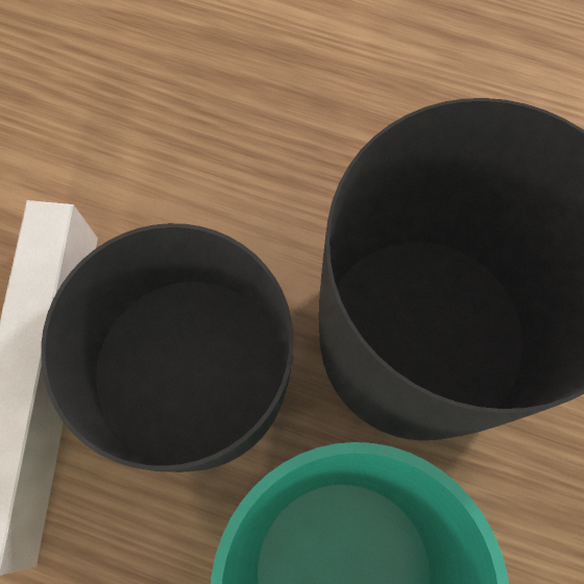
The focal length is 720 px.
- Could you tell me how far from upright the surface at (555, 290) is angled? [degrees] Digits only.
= 2
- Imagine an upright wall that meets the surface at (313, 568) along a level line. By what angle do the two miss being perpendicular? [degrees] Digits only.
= 0
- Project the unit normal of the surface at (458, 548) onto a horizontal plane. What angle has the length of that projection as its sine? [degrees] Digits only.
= 84
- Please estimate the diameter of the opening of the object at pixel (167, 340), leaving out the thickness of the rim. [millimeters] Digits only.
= 86
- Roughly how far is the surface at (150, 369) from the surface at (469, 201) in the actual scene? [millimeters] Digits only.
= 151
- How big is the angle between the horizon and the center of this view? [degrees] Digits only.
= 74
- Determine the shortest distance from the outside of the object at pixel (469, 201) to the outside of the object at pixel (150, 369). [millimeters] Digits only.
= 10
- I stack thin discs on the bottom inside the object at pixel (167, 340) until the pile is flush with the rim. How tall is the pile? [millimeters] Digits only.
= 60
